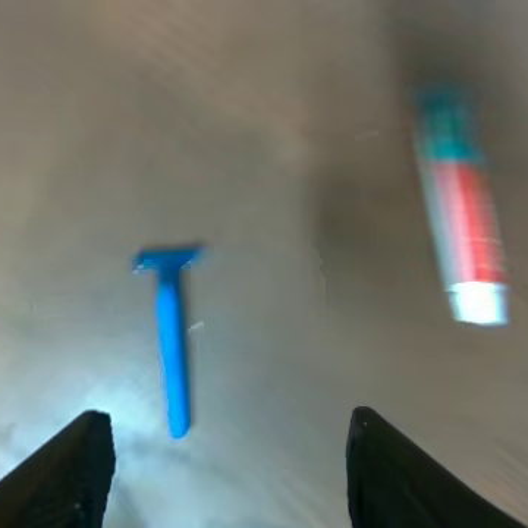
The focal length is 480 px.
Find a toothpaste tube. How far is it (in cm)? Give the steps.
Position in the image: (459, 206)
Endpoints: (434, 89), (485, 324)
Apparent size = sqrt((485 - 434)^2 + (324 - 89)^2) = 240 px
Actual size ≈ 15.0 cm
Depth = focal length * actual size / apparent size = 480 * 15.0 / 240 = 30.0 cm
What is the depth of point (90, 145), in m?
0.312
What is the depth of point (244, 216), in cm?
30.3
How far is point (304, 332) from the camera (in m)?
0.296
